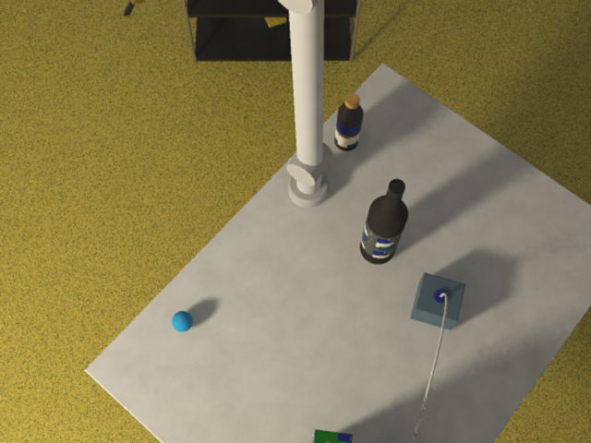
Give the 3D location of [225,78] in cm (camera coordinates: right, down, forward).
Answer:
(-24.1, -49.4, 253.3)

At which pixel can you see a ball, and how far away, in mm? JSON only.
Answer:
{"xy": [182, 321], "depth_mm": 1464}

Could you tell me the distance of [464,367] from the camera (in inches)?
58.13

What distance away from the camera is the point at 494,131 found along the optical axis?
2.46 meters

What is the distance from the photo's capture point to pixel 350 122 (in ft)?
5.11

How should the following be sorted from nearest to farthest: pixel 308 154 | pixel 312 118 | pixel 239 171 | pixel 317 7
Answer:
pixel 317 7, pixel 312 118, pixel 308 154, pixel 239 171

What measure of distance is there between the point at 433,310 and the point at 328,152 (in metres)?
0.38

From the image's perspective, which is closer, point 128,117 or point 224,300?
point 224,300

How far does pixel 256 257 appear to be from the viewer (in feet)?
5.14

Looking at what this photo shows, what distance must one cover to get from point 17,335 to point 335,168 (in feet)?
3.75

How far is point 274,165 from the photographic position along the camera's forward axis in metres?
2.40

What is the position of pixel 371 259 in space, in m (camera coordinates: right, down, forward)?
(0.161, 0.081, 1.545)

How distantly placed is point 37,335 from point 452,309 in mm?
1297

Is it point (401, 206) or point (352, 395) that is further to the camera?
point (352, 395)

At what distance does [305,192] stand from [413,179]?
0.25 meters

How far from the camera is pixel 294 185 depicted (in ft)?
5.24

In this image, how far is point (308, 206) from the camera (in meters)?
1.60

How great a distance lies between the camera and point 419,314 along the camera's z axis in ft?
4.83
